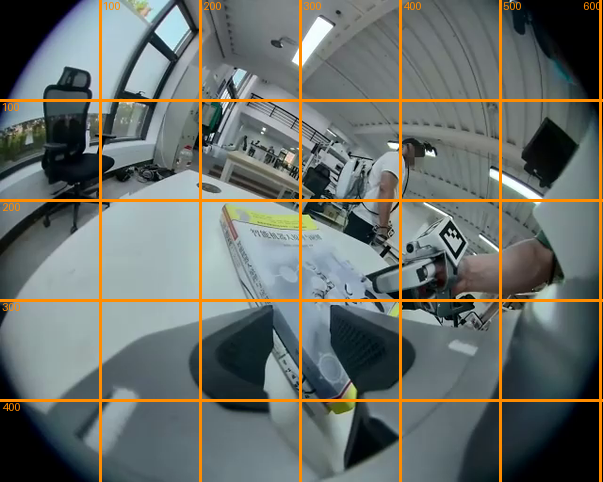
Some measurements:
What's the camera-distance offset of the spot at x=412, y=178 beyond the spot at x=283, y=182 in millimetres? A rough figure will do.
2267 millimeters.

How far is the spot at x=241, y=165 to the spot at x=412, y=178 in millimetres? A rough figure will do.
5105 millimeters.

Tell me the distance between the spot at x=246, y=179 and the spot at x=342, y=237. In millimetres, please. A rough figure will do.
3227 millimeters.

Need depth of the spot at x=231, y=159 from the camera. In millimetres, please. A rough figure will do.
1134 millimeters.

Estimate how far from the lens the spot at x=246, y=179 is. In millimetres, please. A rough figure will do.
3090 millimeters.

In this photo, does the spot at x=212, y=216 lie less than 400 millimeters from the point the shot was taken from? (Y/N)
Y.

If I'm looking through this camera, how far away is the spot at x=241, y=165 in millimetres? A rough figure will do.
1199 millimeters.

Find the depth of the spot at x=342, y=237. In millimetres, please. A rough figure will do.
540 millimeters.

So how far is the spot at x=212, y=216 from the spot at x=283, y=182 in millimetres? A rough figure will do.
1349 millimeters.

